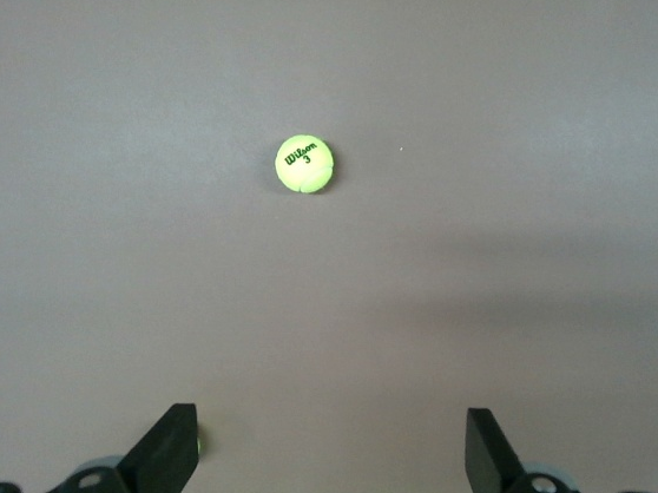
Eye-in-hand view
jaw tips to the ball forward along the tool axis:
37.6 centimeters
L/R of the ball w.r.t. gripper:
left
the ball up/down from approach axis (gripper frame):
up 14.8 centimeters
